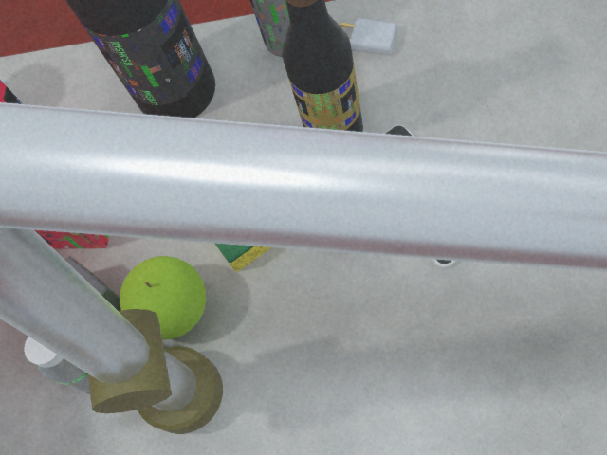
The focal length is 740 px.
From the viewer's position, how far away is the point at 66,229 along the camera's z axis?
0.257 meters

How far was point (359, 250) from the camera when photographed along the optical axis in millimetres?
256

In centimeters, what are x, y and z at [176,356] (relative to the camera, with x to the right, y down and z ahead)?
(-11.2, 11.5, 66.0)

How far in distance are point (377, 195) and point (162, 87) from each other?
530 millimetres

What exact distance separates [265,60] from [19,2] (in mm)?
1333

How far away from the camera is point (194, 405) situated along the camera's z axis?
642 millimetres

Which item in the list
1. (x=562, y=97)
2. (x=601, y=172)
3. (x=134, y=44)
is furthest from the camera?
(x=562, y=97)

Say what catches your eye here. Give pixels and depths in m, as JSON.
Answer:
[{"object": "charger", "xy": [372, 36], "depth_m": 0.780}]

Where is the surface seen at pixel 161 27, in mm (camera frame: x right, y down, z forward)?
(-126, -179, 665)

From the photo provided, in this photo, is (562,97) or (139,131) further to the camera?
(562,97)

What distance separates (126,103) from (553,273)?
0.479 metres

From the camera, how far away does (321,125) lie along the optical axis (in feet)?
2.289

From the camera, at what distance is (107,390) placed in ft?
1.698

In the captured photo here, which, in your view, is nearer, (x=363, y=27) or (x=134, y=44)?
(x=134, y=44)

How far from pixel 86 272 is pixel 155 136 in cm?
47.3

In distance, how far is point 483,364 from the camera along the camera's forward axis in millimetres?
651

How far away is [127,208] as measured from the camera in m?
0.244

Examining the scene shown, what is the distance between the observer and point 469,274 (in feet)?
2.242
